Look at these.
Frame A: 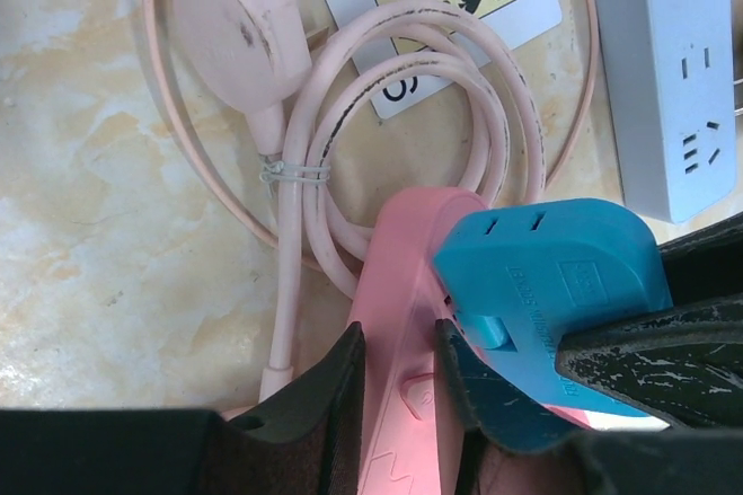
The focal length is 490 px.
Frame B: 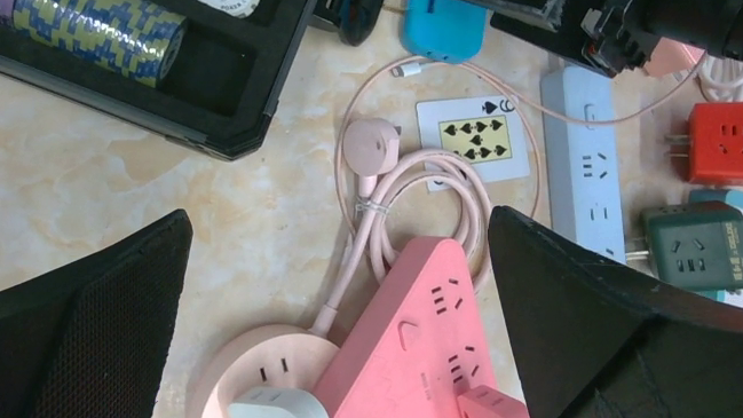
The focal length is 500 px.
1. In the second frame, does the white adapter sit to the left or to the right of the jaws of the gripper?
right
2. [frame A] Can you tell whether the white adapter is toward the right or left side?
right
